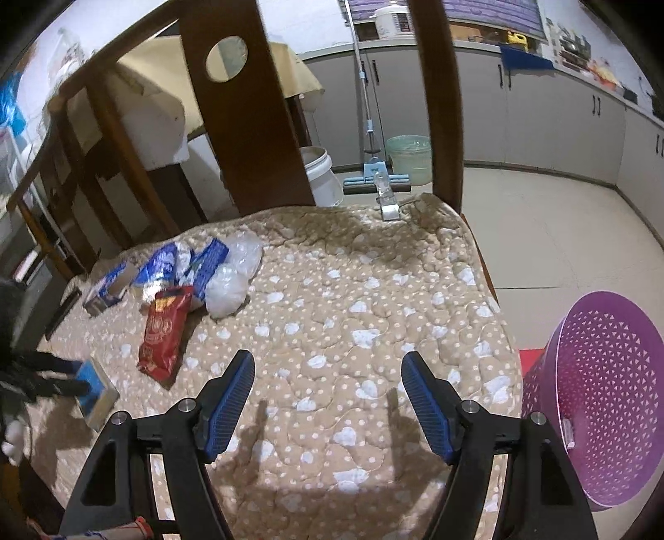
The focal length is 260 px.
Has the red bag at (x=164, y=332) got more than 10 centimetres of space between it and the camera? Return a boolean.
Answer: True
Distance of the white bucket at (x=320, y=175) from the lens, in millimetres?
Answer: Roughly 769 millimetres.
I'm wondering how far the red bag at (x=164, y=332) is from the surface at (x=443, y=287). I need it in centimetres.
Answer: Best guess: 23 centimetres.
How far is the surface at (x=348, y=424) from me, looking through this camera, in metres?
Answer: Its depth is about 0.13 metres.
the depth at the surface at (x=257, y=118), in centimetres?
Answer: Looks like 20 centimetres.
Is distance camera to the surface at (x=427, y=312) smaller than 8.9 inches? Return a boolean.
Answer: True
